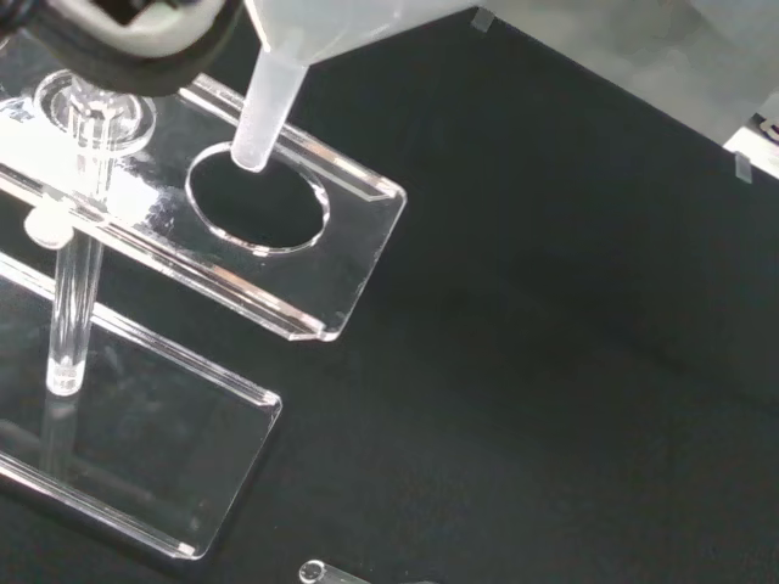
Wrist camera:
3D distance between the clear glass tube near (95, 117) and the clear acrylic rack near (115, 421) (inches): 7.6
